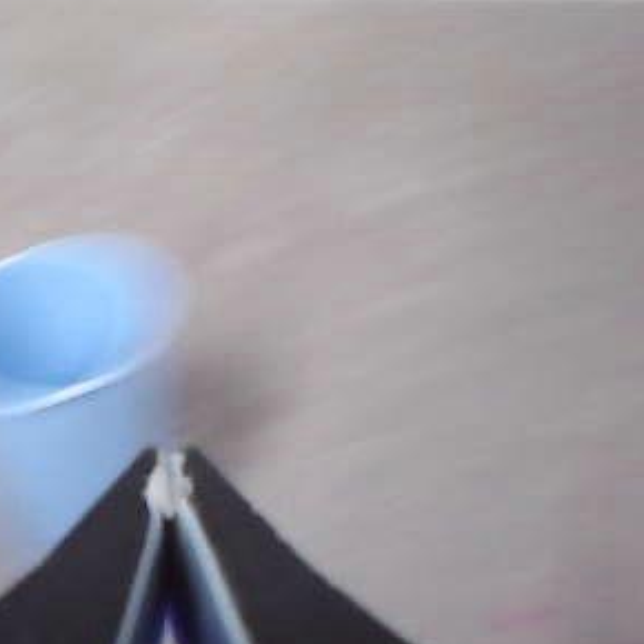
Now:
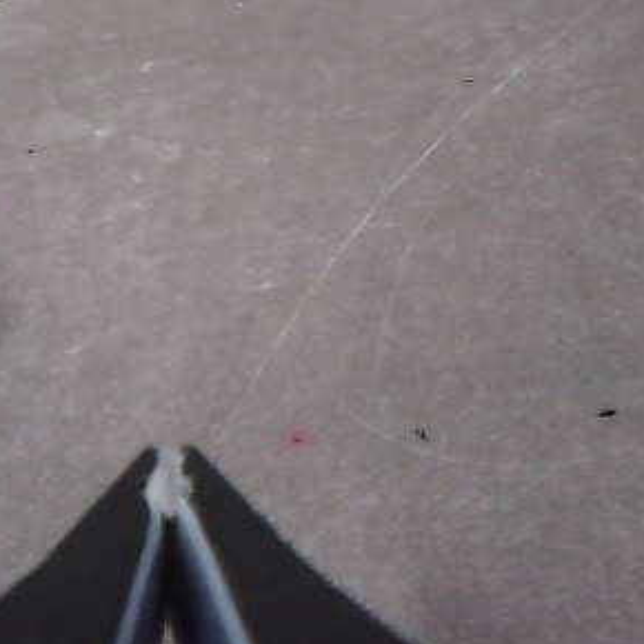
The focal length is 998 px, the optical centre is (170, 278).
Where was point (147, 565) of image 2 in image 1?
on the gripper
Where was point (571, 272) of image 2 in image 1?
out of view
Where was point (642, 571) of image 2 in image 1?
out of view
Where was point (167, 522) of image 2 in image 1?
on the gripper
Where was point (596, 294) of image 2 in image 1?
out of view
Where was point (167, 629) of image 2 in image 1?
on the gripper
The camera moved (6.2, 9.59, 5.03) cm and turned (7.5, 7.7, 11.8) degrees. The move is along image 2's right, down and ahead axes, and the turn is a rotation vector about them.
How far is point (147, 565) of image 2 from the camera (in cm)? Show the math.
Same point in image 1: it moves with the camera, so can't triangulate
Depth by eye ~ 10.3 cm
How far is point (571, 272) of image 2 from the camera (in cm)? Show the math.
Same point in image 1: out of view, so can't triangulate
Depth by eye ~ 34.2 cm
